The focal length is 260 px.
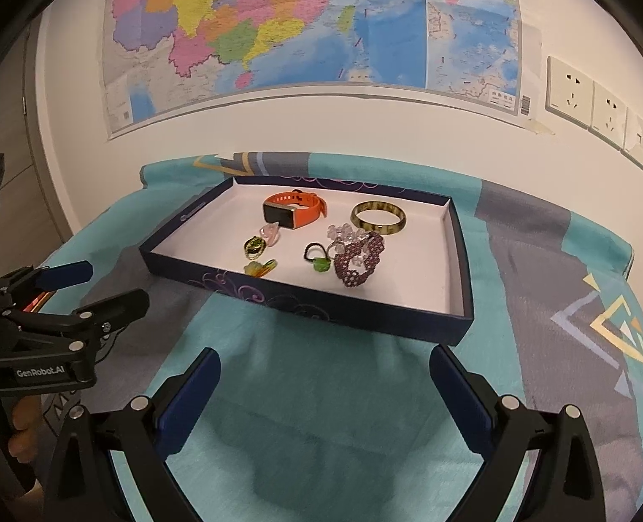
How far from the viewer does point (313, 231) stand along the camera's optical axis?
27.1 cm

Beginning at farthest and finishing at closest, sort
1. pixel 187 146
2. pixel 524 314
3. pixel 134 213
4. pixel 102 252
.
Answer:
pixel 187 146 > pixel 134 213 > pixel 102 252 > pixel 524 314

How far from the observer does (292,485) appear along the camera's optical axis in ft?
0.310

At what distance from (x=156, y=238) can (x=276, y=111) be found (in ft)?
0.869

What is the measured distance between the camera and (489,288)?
0.199 metres

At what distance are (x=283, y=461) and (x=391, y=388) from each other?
0.077 m

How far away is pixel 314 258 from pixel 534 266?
0.796 feet

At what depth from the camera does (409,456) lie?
0.104m

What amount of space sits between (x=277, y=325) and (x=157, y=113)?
546mm

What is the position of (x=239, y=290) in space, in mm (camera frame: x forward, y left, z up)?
(191, 63, -22)

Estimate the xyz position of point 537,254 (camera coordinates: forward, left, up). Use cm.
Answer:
(23.1, -26.0, 1.3)

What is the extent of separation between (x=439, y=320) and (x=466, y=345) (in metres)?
0.040

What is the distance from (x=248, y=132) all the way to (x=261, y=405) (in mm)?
410

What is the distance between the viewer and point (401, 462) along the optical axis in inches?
3.99

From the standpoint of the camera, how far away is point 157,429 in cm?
5.2

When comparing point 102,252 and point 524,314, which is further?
point 102,252

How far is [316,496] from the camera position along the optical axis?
0.294 feet

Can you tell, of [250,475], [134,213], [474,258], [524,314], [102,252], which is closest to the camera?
[250,475]

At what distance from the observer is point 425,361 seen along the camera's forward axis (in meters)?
0.151

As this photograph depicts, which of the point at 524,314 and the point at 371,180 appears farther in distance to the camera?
the point at 371,180

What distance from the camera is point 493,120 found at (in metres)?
0.255

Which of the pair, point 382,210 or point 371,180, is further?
point 371,180

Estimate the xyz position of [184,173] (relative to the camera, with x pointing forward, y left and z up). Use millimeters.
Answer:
(451, 276, 181)
